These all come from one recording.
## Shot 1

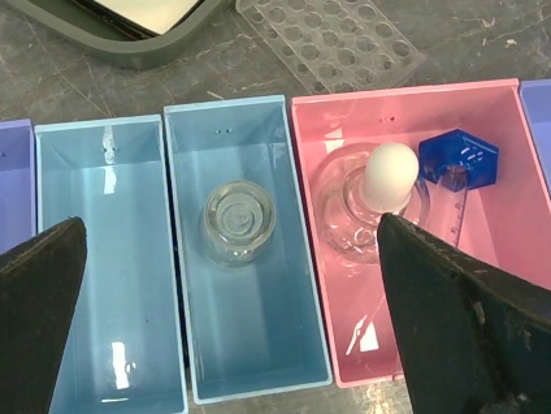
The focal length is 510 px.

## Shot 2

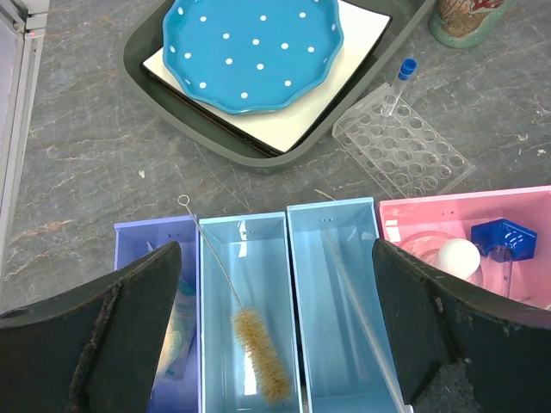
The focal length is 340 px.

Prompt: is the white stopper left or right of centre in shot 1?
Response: right

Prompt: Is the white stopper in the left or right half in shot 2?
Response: right

